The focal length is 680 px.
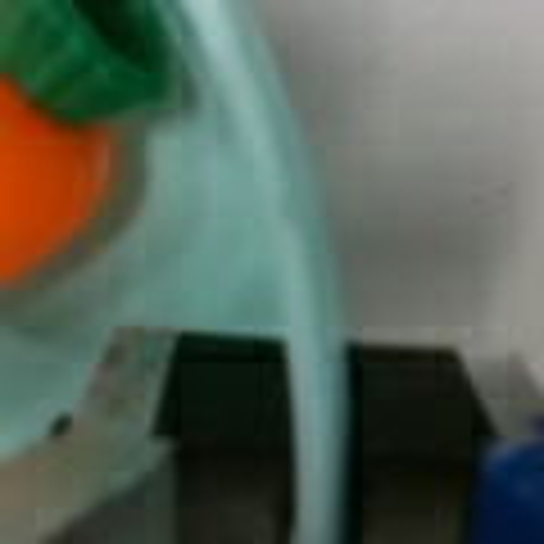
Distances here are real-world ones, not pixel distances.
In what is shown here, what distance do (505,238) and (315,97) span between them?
0.179 ft

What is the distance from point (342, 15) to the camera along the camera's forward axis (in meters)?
0.15

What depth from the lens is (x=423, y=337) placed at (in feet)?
0.55

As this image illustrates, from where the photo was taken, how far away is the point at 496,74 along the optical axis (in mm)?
153

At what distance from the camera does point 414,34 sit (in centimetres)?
15.3

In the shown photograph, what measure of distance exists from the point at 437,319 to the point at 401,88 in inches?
2.14

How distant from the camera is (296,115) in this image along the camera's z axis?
16.0 centimetres

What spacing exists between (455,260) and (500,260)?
1.0 centimetres

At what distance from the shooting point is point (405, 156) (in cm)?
15.8

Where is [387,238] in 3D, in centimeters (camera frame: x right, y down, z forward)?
(2.2, -1.3, 16.3)

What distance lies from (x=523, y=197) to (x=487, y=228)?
10mm

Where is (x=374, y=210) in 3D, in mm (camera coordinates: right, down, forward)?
(19, -20, 162)

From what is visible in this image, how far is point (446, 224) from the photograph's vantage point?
0.16 meters

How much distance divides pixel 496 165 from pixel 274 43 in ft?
0.19

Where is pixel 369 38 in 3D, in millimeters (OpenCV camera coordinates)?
(17, -57, 155)

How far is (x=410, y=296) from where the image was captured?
165 millimetres

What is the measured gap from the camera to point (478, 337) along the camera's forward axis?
0.16 metres
